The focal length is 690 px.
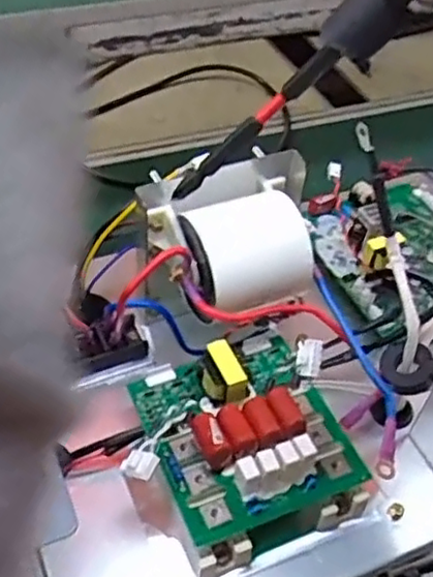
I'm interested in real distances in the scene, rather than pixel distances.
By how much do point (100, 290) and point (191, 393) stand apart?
0.136 m

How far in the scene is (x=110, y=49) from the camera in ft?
2.209

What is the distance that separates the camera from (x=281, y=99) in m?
0.253

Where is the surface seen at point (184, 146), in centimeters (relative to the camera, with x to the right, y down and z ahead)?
(-5.2, -23.0, 111.0)

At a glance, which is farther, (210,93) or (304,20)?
(210,93)

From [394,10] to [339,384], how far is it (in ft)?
1.004

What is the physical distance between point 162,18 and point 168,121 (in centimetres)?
53.0

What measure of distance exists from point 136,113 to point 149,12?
504 millimetres

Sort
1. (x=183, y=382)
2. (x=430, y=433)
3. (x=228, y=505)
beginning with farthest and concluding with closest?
(x=430, y=433) > (x=183, y=382) > (x=228, y=505)

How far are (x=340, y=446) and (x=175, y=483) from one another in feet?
0.354

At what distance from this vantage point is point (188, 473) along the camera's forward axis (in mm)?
418

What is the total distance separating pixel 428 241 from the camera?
0.582 m

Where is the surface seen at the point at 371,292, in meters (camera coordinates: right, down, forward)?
(0.116, 0.003, 0.517)

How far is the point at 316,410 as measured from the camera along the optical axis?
0.456 metres

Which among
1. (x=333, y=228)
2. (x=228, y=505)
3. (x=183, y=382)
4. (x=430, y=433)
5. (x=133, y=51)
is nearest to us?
(x=228, y=505)

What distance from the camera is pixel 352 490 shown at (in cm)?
42.6

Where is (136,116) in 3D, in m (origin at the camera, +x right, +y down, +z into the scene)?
(-0.134, -0.289, 1.152)

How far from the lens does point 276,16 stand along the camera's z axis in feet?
2.354

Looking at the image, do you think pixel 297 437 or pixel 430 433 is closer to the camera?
pixel 297 437

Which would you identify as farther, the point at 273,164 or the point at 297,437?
the point at 273,164

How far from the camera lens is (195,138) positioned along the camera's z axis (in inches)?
44.53

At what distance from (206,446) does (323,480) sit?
7.5 cm

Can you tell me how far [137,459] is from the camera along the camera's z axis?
0.382 meters
